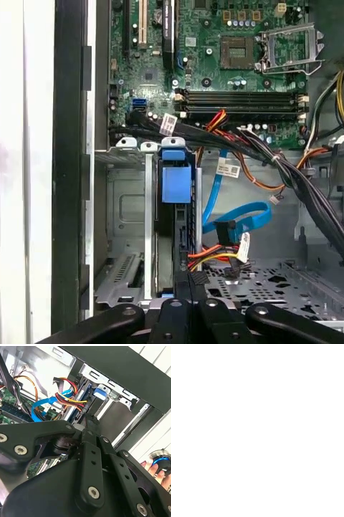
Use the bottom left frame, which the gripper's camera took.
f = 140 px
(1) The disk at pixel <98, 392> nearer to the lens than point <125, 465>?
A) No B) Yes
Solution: A
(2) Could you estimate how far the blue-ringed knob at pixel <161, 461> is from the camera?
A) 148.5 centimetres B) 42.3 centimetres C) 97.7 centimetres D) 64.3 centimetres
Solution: B
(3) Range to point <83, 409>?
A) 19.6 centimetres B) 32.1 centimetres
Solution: A
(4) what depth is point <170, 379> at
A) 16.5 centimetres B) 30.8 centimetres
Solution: A
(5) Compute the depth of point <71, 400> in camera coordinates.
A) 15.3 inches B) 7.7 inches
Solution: B
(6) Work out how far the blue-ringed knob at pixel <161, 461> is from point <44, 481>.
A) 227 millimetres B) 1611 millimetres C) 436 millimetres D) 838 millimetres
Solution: C
